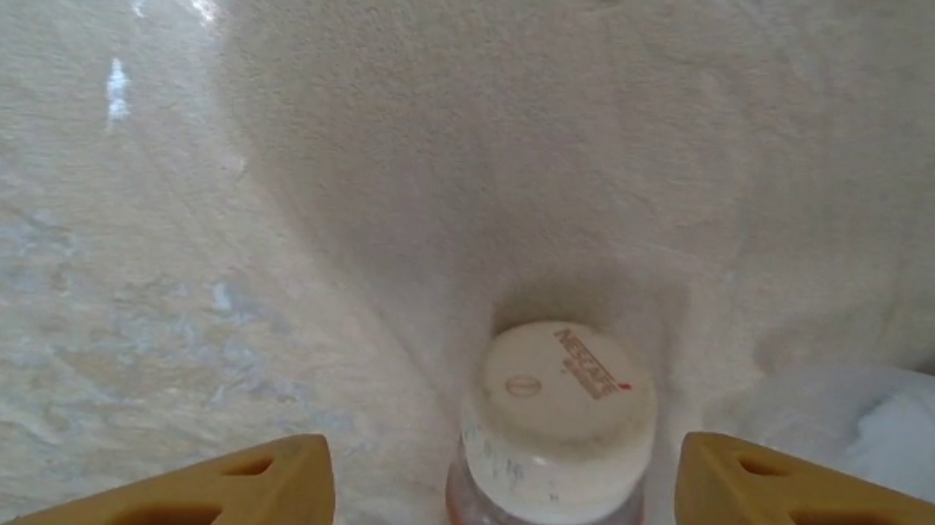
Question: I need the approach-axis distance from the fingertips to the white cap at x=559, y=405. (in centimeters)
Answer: 1.2cm

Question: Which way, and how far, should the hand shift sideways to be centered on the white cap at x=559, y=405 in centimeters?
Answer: 0.8cm to the right

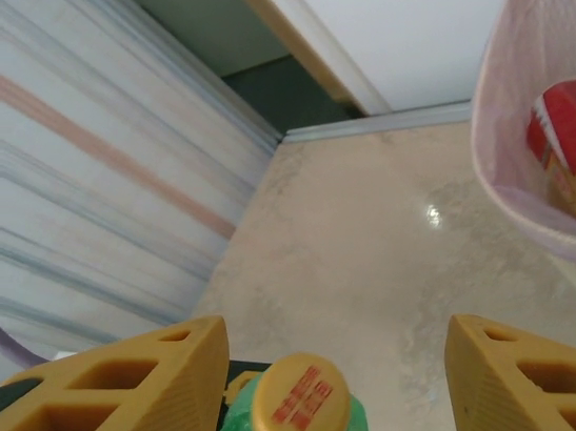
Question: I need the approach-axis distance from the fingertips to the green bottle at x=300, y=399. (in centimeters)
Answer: 1.4cm

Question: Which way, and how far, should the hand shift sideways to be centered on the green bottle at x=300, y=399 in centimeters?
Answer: 1.1cm to the left

